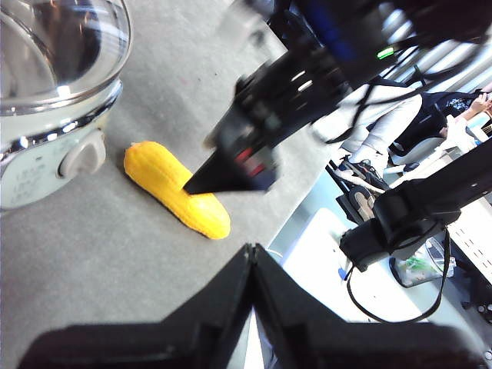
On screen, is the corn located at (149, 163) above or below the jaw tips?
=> above
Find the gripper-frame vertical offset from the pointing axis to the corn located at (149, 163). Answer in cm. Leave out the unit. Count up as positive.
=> -3.0
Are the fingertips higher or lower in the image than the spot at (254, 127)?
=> lower
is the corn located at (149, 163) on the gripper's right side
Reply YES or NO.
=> NO
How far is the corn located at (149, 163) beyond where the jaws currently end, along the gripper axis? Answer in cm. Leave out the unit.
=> 21.8
